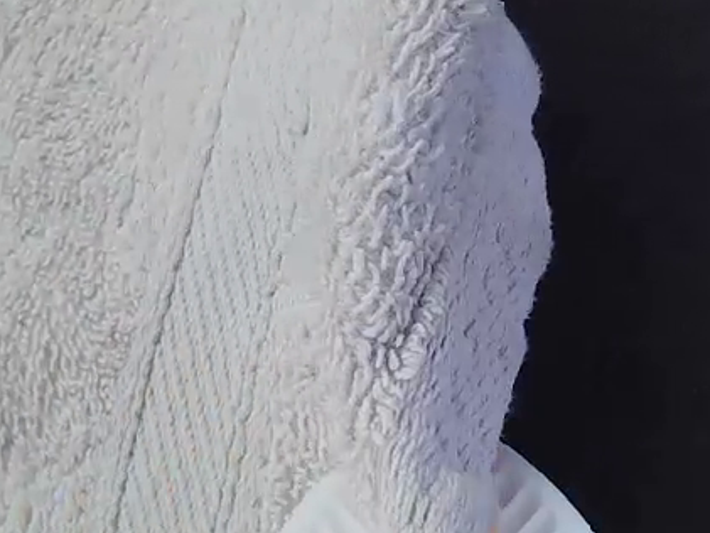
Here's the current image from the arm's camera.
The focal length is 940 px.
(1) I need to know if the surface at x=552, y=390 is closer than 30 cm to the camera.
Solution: yep
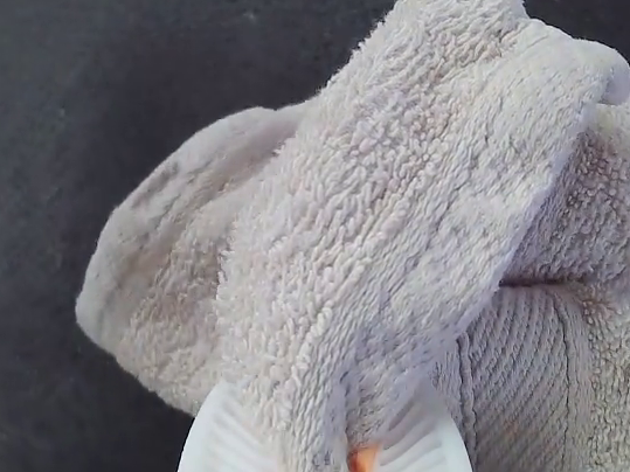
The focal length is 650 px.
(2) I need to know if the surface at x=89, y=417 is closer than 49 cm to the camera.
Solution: yep
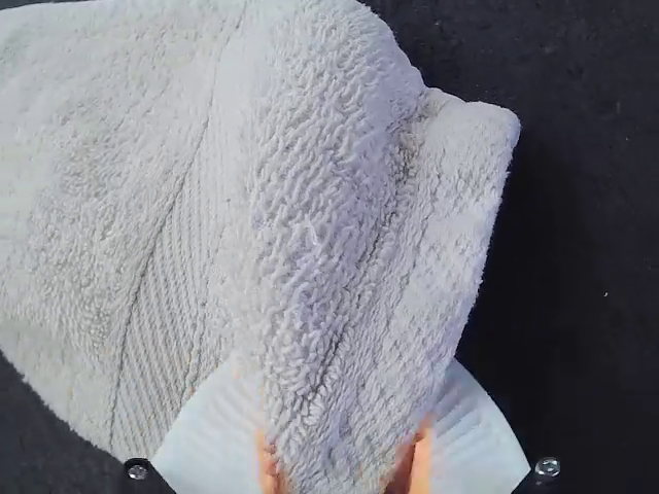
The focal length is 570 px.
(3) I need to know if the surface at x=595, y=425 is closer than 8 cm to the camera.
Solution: nope
